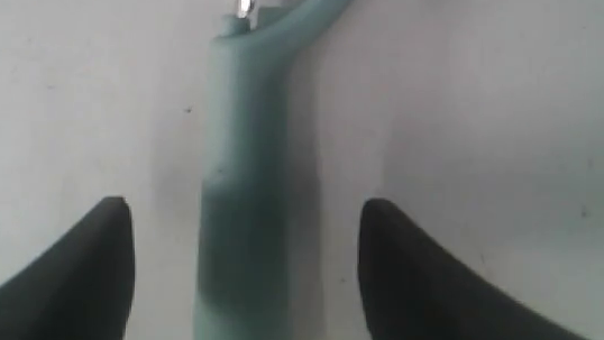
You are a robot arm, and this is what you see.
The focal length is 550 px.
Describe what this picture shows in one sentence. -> A gripper's two dark fingertips are on either side of a grey-green handled tool lying on a pale surface.
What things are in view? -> A grey-green handle with a curved arm and a bit of shiny metal, two dark gripper fingers, and a pale speckled surface.
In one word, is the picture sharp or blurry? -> Blurry
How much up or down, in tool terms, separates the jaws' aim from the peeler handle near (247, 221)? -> 0.6 cm up.
